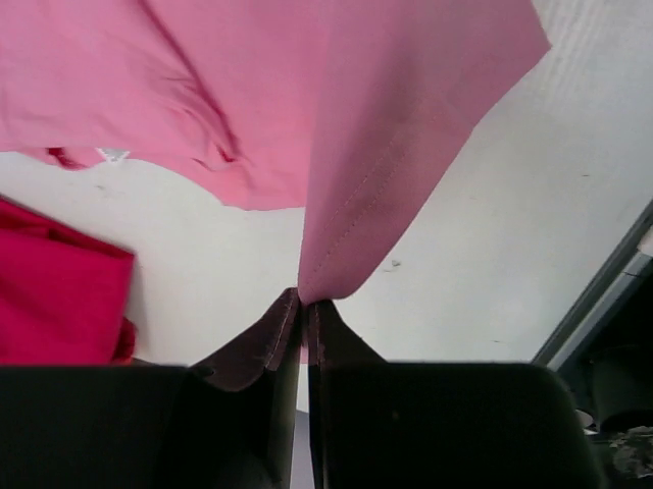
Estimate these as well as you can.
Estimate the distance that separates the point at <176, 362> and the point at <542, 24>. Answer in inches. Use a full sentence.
In the real scene, the point at <176, 362> and the point at <542, 24> are separated by 20.6 in, point to point.
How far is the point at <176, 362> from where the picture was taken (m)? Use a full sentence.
Seen from the camera, the point at <176, 362> lies at a depth of 0.531 m.
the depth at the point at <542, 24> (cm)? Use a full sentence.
Seen from the camera, the point at <542, 24> lies at a depth of 20.1 cm.
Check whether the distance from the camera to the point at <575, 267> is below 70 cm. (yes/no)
Yes
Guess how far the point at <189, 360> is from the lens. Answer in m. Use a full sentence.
The estimated depth of the point at <189, 360> from the camera is 0.517 m.
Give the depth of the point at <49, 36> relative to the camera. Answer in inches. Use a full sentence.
Relative to the camera, the point at <49, 36> sits at a depth of 10.6 in.
